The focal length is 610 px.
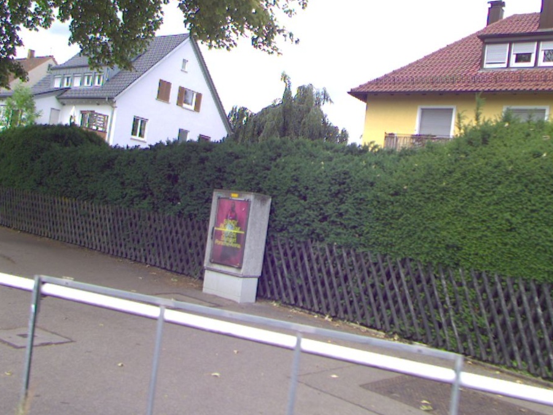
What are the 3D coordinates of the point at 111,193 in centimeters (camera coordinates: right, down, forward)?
(-311, -25, 1153)

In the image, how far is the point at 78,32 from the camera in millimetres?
15831

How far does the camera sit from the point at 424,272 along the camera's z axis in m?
6.89

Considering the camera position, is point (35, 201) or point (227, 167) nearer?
point (227, 167)

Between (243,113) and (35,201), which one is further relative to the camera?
(243,113)

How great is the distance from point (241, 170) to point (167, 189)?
6.65 feet

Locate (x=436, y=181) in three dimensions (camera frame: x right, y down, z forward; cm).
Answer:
(183, -28, 689)

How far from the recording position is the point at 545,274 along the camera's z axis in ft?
19.7

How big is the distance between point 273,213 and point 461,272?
2.98 m

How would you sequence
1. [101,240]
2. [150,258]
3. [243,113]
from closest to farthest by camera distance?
[150,258]
[101,240]
[243,113]

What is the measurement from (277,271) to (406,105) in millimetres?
16797

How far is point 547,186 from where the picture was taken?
6047mm

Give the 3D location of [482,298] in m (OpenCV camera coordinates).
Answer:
(2.20, 0.93, 6.42)

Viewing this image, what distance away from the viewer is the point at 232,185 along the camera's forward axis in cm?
928

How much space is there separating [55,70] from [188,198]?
121 ft

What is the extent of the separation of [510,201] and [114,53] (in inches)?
524

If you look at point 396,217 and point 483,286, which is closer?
point 483,286

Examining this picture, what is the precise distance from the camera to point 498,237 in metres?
6.32

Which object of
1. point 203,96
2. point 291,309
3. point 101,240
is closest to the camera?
point 291,309

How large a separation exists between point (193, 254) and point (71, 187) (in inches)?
169

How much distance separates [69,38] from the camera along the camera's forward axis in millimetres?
15963

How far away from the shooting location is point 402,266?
7077mm

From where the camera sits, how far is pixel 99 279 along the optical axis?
28.2 feet
